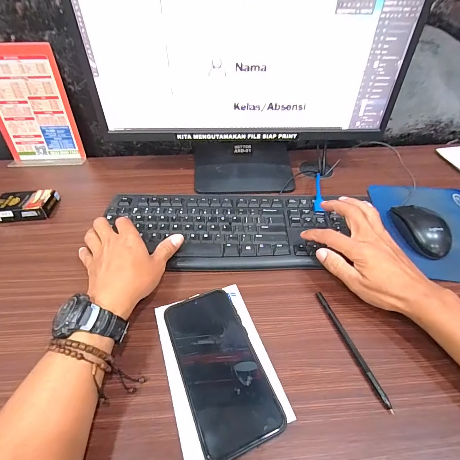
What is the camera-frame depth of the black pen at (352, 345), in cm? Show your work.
Edge pixels: (316, 292), (393, 413)
True size across the line of sight ≈ 16.1 cm
Size in the image = √((393 - 316)² + (413 - 292)²) = 143 px
Focal length ≈ 290 px
Depth = focal length × true size / size in the image = 290 × 16.1 / 143 = 32.7 cm
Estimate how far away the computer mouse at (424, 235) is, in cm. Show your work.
Edge pixels: (404, 205), (445, 256)
True size across the line of sight ≈ 9.8 cm
Size in the image = √((445 - 404)² + (256 - 205)²) = 65 px
Depth = focal length × true size / size in the image = 290 × 9.8 / 65 = 43.7 cm
